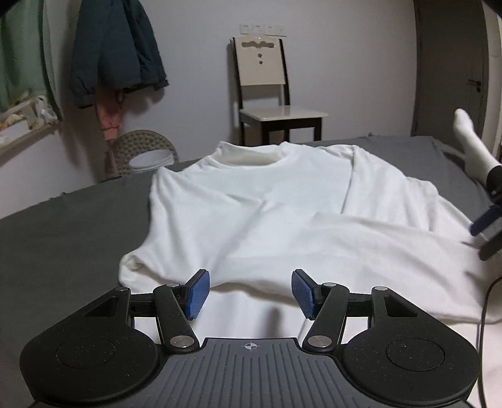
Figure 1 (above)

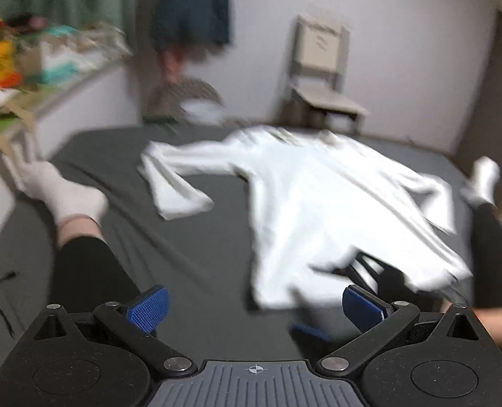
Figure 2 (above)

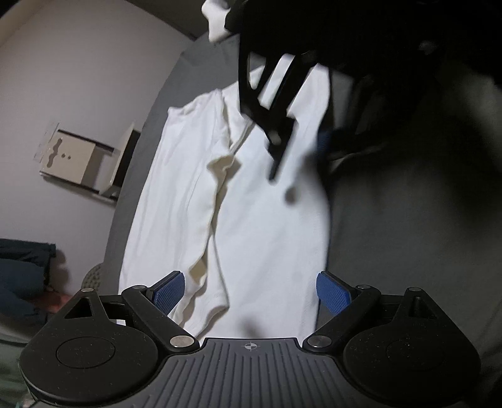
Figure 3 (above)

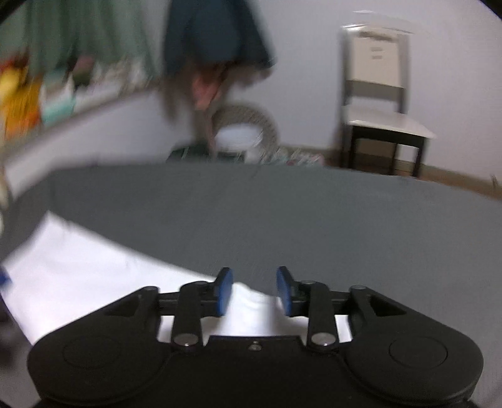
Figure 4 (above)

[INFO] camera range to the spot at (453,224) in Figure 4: 0.25 metres
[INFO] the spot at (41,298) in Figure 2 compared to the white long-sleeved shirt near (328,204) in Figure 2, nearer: the spot at (41,298) in Figure 2
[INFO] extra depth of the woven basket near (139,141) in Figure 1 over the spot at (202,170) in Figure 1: 0.92 metres
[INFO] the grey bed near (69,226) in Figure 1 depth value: 0.27 metres
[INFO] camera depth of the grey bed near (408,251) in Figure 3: 0.13 metres
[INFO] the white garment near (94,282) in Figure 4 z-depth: 0.21 metres
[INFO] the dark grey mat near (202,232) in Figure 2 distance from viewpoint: 0.46 metres
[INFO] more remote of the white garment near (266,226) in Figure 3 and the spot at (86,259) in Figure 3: the spot at (86,259) in Figure 3
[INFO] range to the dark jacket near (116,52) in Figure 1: 0.72 metres
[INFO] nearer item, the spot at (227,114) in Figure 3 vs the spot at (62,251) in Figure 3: the spot at (227,114) in Figure 3
